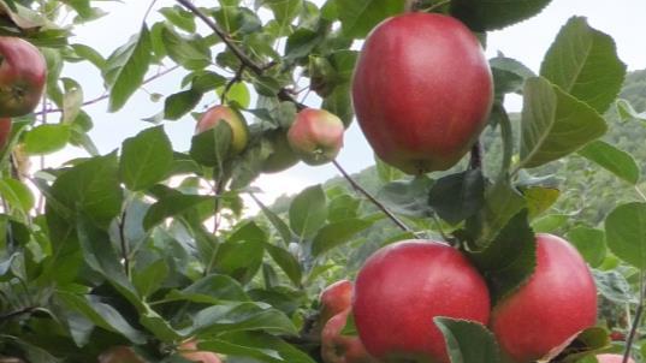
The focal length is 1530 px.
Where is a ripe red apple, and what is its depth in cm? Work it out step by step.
Pixel: (422, 91)
Opposite edges: (422, 12), (422, 171)
Size in pixels = 171 − 12 = 159 px
Physical size ≈ 7.4 cm
Depth = focal length × physical size / size in pixels = 1530 × 7.4 / 159 = 71.2 cm
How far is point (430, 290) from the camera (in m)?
0.738
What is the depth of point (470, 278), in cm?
75.3
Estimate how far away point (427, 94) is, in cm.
71.3
